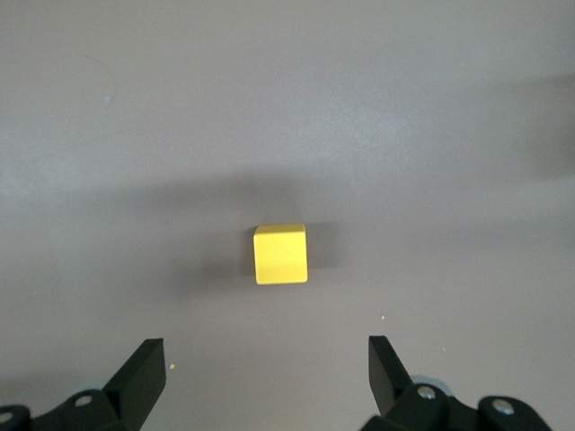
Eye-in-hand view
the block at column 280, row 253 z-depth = 33 cm
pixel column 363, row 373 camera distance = 40 cm
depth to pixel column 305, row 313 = 39 cm
